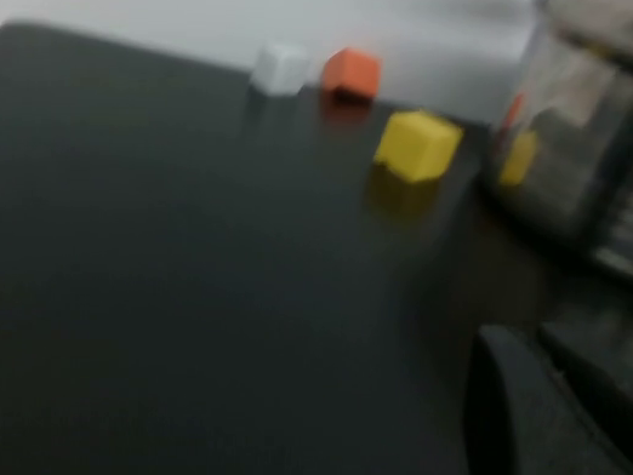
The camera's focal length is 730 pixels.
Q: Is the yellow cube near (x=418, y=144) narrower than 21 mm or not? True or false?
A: False.
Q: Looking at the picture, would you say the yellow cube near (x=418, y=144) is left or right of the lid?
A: Left.
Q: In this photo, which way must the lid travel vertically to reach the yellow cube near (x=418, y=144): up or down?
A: Down.
